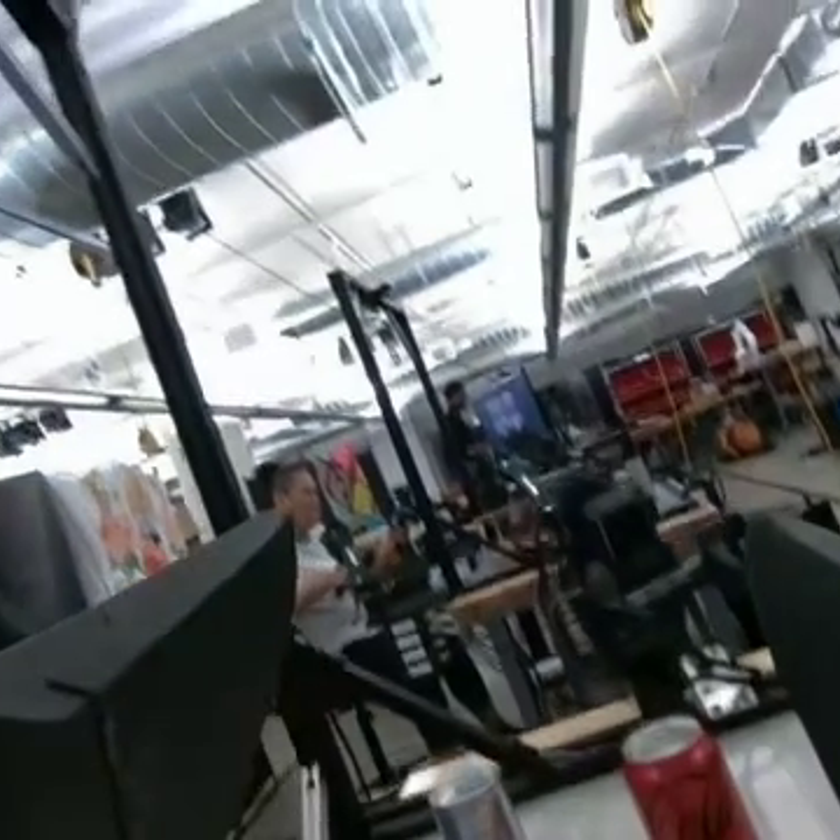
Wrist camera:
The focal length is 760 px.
Query: Should the gripper go up or down in the onboard camera view so it's aimed squarely at the red can at pixel (680, 778)?
Result: down
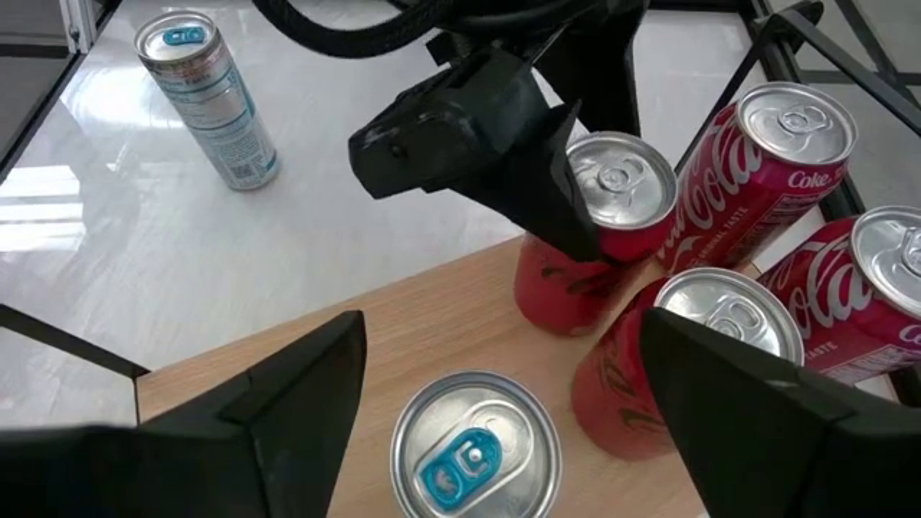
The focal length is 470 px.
Query: Should the gripper go up or down in the onboard camera view so it's aimed squarely at the blue-topped can at pixel (475, 455)?
Result: down
